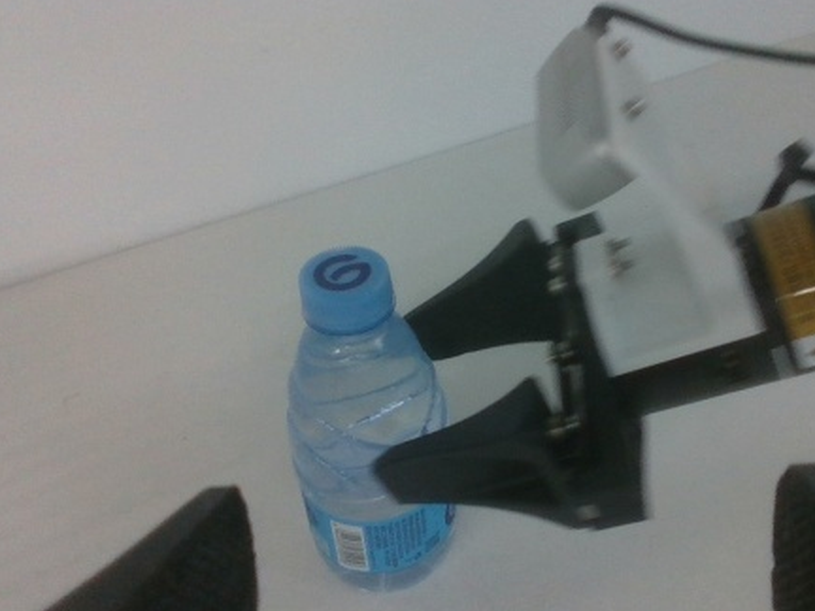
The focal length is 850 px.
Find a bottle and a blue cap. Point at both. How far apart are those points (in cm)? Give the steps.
Bottle: at (366, 396), depth ≈ 30.8 cm
Blue cap: at (346, 281), depth ≈ 29.3 cm
Difference in the image plane ≈ 4.1 cm
Depth difference = 30.8 − 29.3 = 1.5 cm
Straight-line distance = √(difference in the image plane² + depth difference²) = √(4.1² + 1.5²) = 4.4 cm
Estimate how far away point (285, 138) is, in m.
0.60
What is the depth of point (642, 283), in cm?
27.0
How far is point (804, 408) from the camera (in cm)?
45.9
